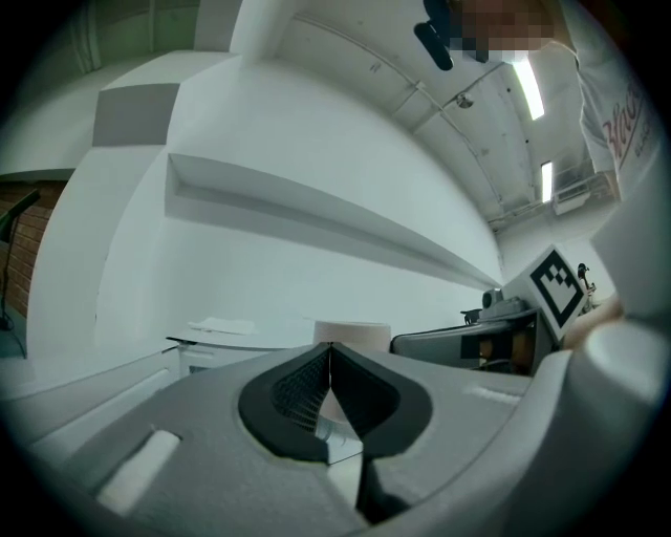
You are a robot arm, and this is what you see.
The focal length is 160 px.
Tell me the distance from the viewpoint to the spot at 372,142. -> ~88.4 centimetres
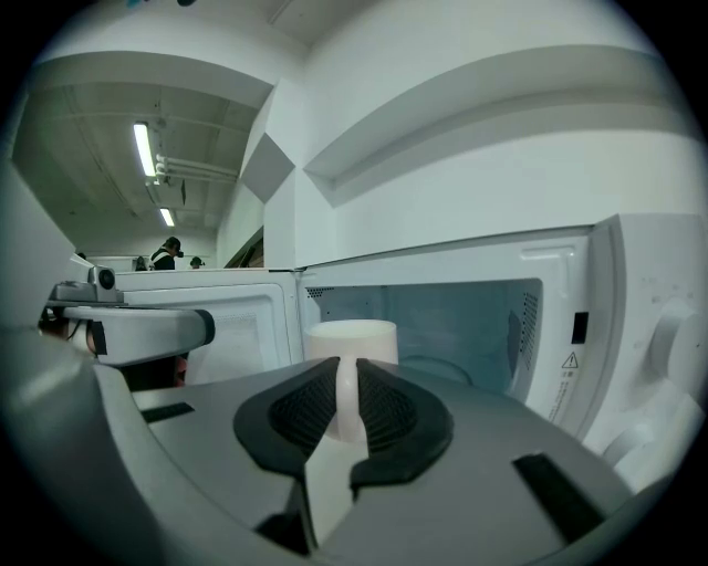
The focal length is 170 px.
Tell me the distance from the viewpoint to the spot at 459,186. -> ~38.8 centimetres
